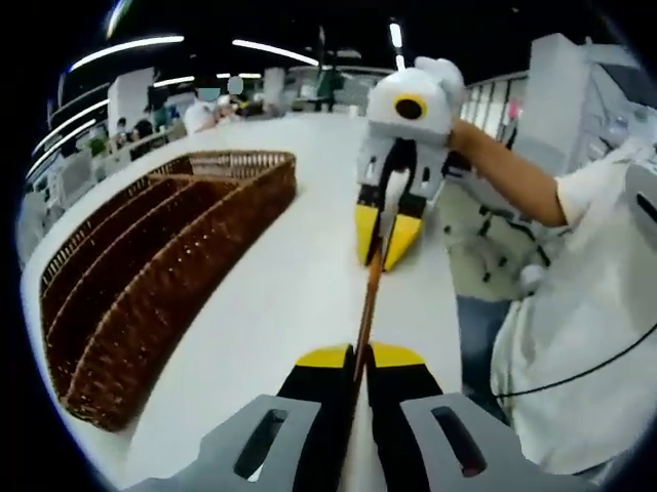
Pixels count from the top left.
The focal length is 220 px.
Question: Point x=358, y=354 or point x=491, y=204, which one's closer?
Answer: Point x=358, y=354.

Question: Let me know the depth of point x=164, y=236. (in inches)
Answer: 6.4 in.

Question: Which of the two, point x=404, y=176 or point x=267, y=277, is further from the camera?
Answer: Point x=404, y=176.

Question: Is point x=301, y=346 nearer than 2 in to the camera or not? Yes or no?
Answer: No.

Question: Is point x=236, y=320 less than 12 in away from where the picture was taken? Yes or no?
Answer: Yes.

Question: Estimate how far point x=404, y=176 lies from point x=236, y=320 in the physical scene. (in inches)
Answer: 13.9 in.

